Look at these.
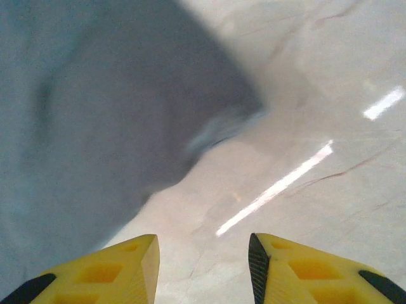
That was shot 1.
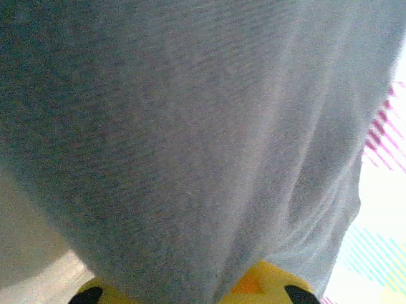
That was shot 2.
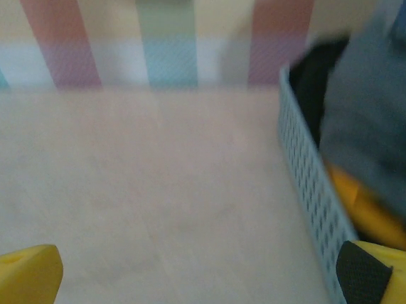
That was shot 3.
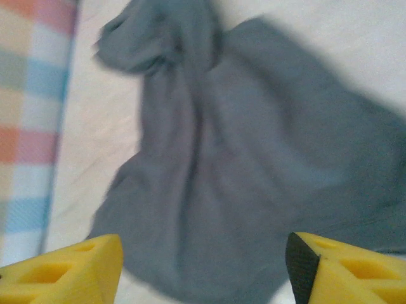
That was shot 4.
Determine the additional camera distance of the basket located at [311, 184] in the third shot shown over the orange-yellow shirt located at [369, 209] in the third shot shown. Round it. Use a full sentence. The basket located at [311, 184] in the third shot shown is farther from the camera than the orange-yellow shirt located at [369, 209] in the third shot shown by 3 in.
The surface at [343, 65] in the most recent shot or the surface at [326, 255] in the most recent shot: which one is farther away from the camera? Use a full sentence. As for the surface at [343, 65] in the most recent shot and the surface at [326, 255] in the most recent shot, the farther away is the surface at [343, 65] in the most recent shot.
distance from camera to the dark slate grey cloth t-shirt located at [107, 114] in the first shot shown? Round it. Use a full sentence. The distance between the camera and the dark slate grey cloth t-shirt located at [107, 114] in the first shot shown comes out to 5 in.
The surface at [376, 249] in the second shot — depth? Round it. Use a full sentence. The depth of the surface at [376, 249] in the second shot is 13 in.
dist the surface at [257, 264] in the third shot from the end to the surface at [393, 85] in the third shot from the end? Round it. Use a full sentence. The 3D distance between the surface at [257, 264] in the third shot from the end and the surface at [393, 85] in the third shot from the end comes to 9 in.
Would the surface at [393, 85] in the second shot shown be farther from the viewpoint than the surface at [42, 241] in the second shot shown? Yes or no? yes
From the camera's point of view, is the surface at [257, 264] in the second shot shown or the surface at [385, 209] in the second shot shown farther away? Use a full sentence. Of the pair the surface at [385, 209] in the second shot shown and the surface at [257, 264] in the second shot shown, the one farther out is the surface at [385, 209] in the second shot shown.
